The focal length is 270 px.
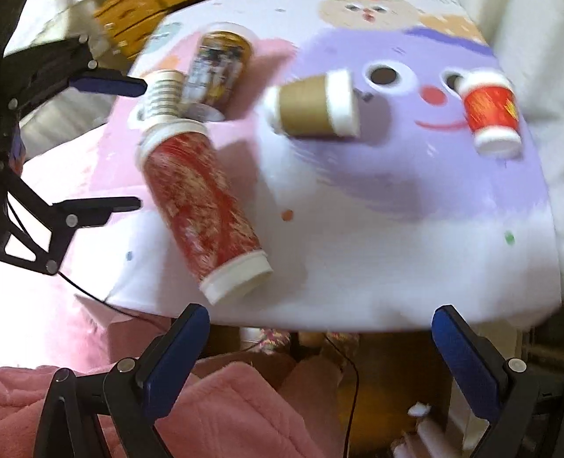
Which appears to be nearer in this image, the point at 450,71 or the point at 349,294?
the point at 349,294

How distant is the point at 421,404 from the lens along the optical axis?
71.5 cm

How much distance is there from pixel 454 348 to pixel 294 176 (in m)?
0.24

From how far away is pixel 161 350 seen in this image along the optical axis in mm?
79

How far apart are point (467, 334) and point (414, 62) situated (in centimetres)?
36.6

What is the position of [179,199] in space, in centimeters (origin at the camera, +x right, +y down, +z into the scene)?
(-9.1, -2.6, 22.4)

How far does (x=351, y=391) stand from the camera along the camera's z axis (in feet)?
2.63

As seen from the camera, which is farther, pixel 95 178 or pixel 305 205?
pixel 95 178

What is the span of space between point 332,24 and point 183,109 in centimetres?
27.6

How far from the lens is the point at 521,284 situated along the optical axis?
0.651ft

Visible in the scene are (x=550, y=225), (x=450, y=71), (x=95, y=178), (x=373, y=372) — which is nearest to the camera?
(x=550, y=225)

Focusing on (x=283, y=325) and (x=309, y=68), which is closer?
(x=283, y=325)

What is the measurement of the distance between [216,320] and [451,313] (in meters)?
0.24

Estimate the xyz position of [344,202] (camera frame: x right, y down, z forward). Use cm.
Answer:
(6.3, -2.7, 26.7)

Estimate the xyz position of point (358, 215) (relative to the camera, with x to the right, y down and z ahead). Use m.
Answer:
(0.076, -0.014, 0.261)

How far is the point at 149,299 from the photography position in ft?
0.98

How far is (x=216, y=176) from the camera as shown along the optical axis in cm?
23.6

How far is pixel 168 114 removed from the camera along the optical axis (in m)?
0.30

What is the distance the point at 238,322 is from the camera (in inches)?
10.66

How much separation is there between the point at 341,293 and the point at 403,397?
2.707ft

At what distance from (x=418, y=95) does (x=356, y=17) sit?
0.682ft

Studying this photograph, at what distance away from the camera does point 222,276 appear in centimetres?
20.8

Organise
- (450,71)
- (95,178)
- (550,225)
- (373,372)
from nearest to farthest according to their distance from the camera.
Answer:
(550,225)
(450,71)
(95,178)
(373,372)
